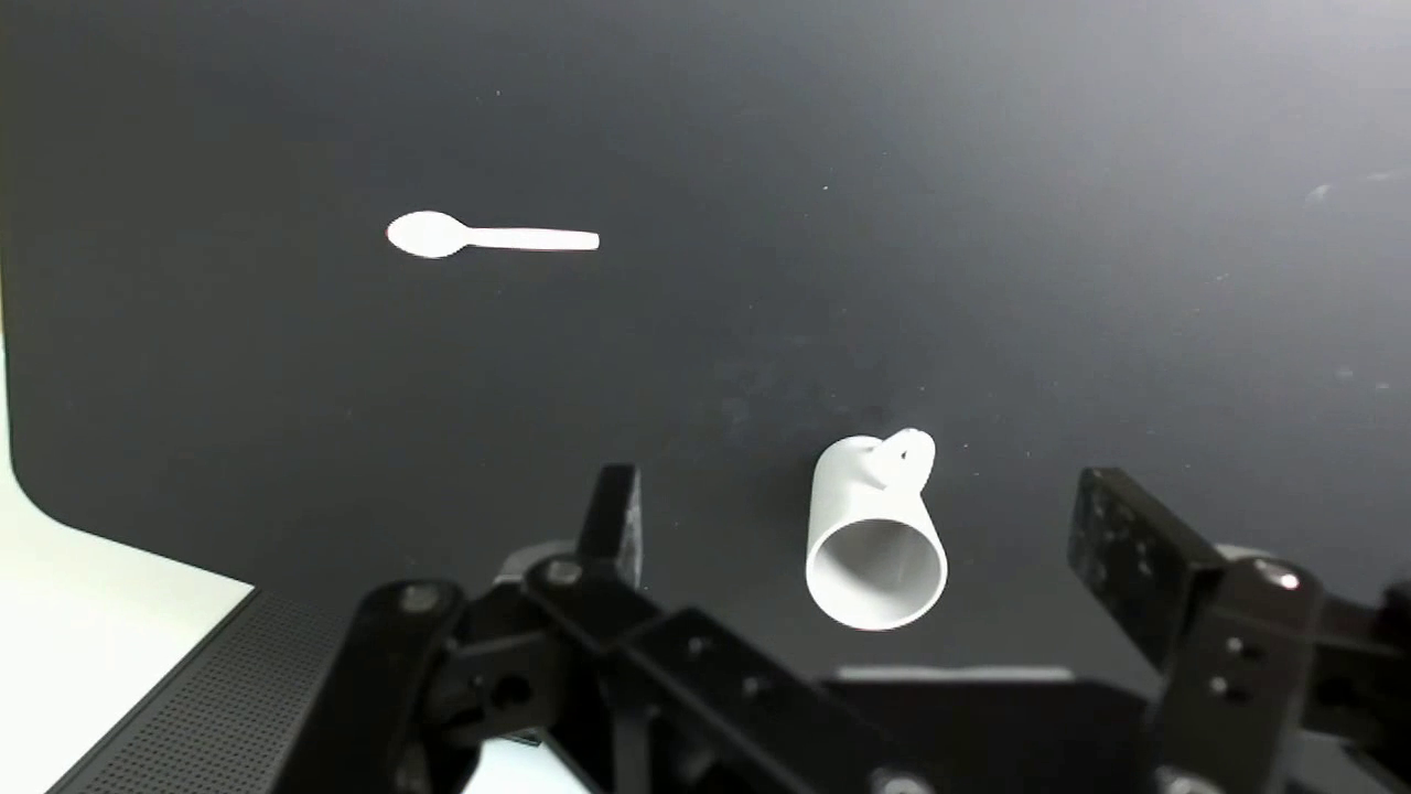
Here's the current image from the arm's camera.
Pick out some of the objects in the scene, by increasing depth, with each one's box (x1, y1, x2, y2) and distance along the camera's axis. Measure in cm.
1. white mug: [805, 429, 948, 631], 56.5 cm
2. white plastic spoon: [386, 211, 600, 258], 57.8 cm

